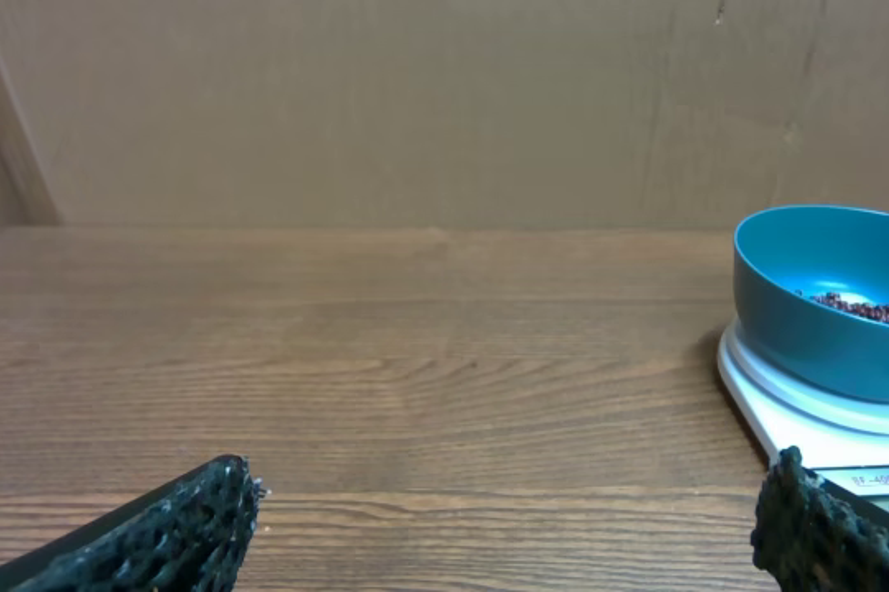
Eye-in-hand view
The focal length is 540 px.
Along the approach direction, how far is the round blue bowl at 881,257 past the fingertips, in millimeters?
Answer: Roughly 292 millimeters.
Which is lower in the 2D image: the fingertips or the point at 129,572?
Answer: In the 2D image, the point at 129,572 appears lower than the fingertips.
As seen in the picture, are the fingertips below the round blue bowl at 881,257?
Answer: Yes.
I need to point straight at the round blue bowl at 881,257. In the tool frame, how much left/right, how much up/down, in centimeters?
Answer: Move the gripper 26.8 centimeters right and 7.3 centimeters down.
